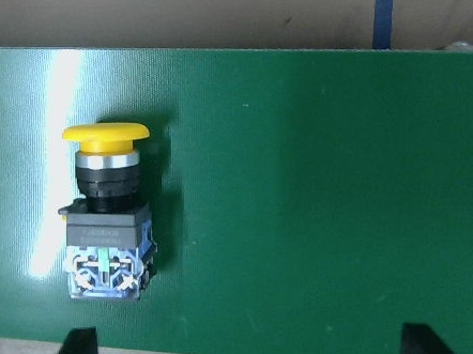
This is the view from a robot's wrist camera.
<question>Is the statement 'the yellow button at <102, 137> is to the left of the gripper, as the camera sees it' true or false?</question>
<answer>True.</answer>
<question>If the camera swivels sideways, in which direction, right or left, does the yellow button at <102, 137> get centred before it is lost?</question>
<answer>Left.</answer>
